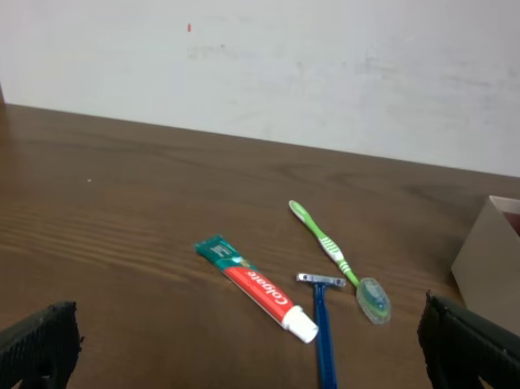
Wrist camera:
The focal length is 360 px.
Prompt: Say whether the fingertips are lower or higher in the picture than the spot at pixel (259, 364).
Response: higher

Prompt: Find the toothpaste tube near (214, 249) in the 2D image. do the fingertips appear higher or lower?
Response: lower

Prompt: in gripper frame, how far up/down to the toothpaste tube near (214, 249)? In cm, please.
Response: 13.5 centimeters down

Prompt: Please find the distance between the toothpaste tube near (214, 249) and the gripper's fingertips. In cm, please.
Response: 26.1 centimeters

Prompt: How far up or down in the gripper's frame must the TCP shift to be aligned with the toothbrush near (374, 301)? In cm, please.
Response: 15.0 centimeters down

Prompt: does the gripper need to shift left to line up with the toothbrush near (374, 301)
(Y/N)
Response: N

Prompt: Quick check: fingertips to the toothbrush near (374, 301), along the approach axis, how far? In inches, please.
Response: 6.5 inches

